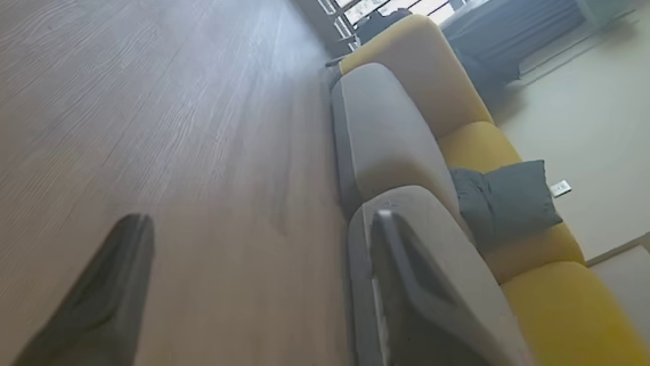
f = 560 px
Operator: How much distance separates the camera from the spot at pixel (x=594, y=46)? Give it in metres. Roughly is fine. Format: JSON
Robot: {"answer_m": 3.5}
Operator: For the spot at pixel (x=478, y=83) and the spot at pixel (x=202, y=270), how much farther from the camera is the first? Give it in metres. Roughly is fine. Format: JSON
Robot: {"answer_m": 2.5}
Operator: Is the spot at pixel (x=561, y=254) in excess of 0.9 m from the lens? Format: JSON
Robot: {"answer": true}
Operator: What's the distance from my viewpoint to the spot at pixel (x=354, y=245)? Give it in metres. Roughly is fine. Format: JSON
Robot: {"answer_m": 1.8}
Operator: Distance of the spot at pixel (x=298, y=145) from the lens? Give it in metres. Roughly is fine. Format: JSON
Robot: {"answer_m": 2.0}
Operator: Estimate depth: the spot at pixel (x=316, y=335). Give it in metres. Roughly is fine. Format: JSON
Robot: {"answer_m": 1.4}
